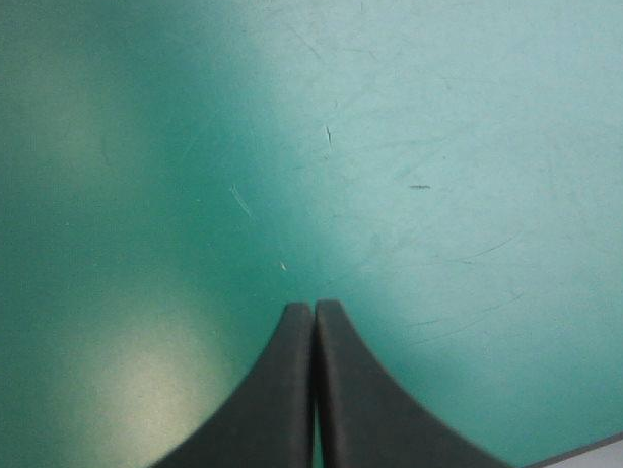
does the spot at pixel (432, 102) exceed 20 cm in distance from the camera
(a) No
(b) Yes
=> b
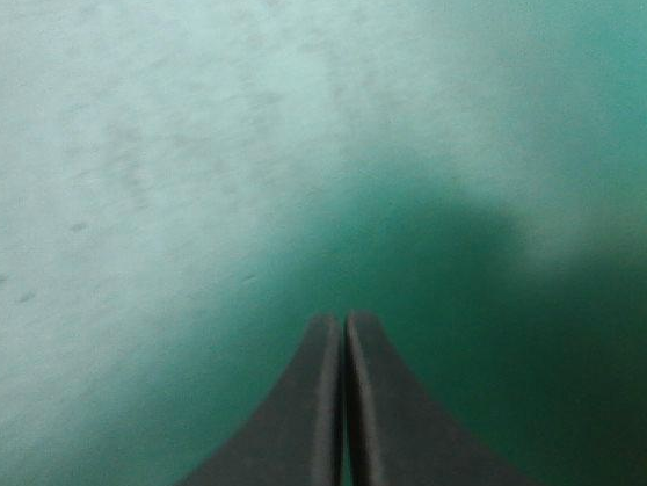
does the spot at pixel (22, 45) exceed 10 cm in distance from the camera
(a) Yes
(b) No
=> a
